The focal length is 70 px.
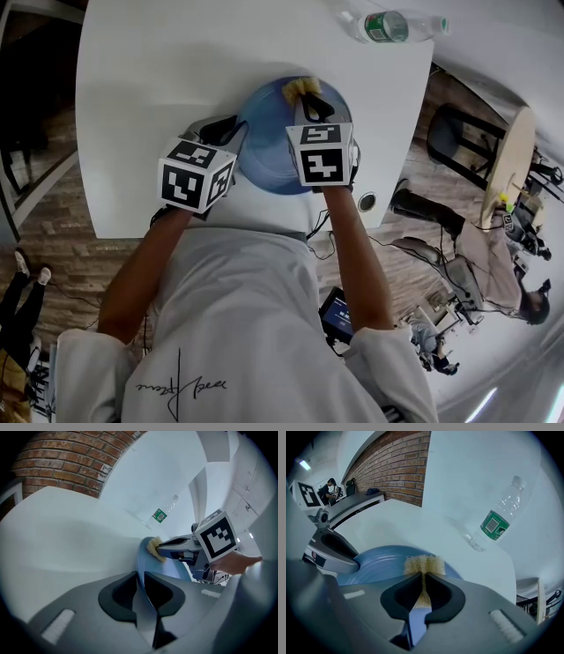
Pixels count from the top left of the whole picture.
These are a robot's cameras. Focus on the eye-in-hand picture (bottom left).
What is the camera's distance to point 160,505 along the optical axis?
15.51 inches

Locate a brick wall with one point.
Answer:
(65,462)

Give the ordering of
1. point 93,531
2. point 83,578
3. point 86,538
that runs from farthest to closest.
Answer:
1. point 93,531
2. point 86,538
3. point 83,578

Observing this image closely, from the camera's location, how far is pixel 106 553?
0.388 feet

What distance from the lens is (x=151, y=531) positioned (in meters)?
0.368

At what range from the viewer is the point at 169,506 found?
0.293m

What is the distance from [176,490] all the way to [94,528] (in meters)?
0.500

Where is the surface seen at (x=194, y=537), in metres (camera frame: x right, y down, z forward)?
(0.121, -0.009, 0.120)

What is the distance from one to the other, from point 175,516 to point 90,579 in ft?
3.601

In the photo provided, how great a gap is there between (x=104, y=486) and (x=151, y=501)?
26.1cm

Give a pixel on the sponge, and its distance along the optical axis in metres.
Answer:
[153,547], 0.195 metres

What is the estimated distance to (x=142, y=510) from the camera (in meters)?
0.376

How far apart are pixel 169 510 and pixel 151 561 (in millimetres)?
281

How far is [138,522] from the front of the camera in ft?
1.065

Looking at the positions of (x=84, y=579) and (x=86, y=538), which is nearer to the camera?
(x=84, y=579)

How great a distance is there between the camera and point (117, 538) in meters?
0.165

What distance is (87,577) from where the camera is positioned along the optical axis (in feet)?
0.237

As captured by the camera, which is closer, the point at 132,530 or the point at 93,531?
the point at 93,531

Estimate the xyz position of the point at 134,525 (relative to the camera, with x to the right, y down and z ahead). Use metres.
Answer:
(-0.023, -0.071, 0.276)
